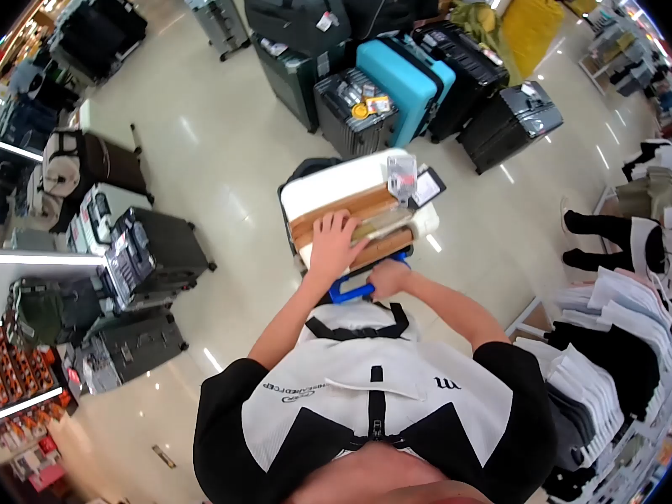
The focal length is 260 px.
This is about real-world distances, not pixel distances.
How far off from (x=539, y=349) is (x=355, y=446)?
1234 millimetres

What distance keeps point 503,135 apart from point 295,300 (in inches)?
55.37

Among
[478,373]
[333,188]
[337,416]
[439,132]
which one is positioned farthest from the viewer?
[439,132]

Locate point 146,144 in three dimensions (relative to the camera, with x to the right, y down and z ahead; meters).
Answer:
(-3.631, -2.099, 3.666)

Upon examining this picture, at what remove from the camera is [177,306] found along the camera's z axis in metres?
1.713

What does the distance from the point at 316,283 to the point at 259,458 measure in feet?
1.147

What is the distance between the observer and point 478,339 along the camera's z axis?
35.9 centimetres

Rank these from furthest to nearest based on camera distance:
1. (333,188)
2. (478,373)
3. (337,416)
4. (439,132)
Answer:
(439,132), (333,188), (478,373), (337,416)

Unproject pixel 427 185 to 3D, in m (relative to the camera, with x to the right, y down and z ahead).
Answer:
(0.199, -0.146, 0.526)

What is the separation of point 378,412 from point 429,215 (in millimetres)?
494

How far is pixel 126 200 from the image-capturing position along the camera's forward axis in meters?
1.320

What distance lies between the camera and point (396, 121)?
3.686 feet

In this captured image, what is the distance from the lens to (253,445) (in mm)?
187

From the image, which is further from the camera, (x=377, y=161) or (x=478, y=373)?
(x=377, y=161)

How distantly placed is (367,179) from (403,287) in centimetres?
26.1

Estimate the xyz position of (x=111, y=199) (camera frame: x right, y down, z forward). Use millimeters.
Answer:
(-1447, -354, 1173)

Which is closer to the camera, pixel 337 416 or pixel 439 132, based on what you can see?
pixel 337 416

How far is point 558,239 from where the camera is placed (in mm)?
1579

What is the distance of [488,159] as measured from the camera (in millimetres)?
1436

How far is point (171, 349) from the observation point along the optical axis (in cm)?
152.4

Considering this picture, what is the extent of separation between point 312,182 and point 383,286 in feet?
0.985

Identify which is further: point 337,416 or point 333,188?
point 333,188

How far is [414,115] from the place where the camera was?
3.594 ft
